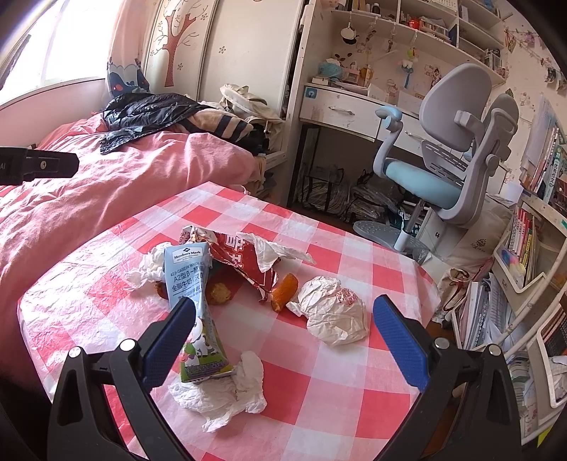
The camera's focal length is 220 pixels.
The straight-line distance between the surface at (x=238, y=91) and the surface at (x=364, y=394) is 1.093m.
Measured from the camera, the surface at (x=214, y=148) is 0.587m away.
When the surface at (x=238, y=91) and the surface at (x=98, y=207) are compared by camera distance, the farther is the surface at (x=238, y=91).
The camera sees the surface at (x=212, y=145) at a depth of 0.588m.
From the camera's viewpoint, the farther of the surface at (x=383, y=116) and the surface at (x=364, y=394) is the surface at (x=383, y=116).
